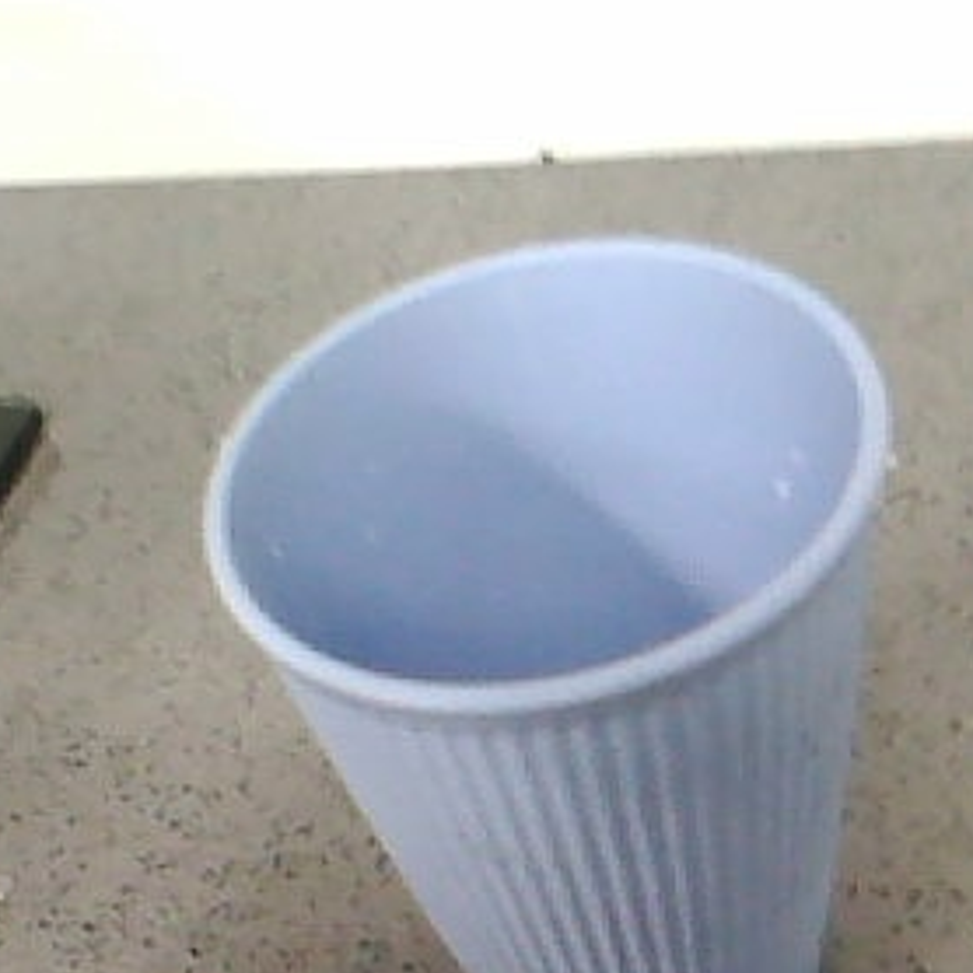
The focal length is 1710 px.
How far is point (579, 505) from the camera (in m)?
0.244
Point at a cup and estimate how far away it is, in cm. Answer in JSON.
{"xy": [579, 684], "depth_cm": 17.9}
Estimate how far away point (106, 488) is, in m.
0.403
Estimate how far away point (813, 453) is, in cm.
21.0
